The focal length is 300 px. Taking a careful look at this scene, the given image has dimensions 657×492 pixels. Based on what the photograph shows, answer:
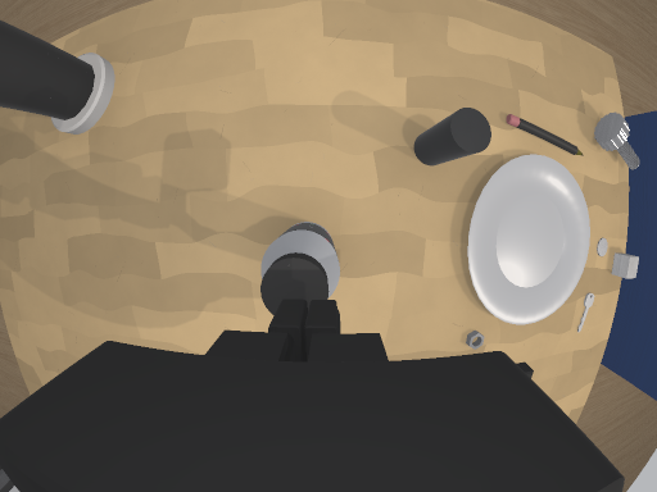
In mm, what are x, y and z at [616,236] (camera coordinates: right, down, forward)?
(372, -12, 257)

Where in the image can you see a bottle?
[299, 269]

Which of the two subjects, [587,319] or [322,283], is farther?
[587,319]

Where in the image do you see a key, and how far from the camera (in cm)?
(587, 305), 26.5 cm

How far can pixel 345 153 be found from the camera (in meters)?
0.238

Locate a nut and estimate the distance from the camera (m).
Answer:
(476, 342), 0.264 m

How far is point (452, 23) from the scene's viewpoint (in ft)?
0.721

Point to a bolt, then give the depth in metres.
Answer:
(615,136), 0.201 metres

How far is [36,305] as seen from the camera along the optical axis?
0.251 meters

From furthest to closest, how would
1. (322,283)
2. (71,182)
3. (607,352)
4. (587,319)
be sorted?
1. (607,352)
2. (587,319)
3. (71,182)
4. (322,283)

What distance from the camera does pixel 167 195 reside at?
239 mm

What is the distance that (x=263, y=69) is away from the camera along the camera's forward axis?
225 millimetres

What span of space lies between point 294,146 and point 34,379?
1.721ft

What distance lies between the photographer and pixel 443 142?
0.591 ft

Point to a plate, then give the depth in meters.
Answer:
[528,240], 0.249 meters

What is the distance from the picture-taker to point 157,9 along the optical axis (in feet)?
0.681

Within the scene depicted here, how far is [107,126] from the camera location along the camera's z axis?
22.6 cm

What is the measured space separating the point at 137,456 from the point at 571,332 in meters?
0.417

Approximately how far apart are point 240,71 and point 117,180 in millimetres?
157

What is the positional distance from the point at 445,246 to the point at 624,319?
2.168 feet

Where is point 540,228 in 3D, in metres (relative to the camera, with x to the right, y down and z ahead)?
(0.214, -0.017, 0.248)

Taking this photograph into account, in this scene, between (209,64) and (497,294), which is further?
(497,294)

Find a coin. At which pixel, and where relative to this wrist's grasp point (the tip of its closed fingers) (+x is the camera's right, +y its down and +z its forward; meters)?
(602, 247), offset (0.343, -0.031, 0.137)
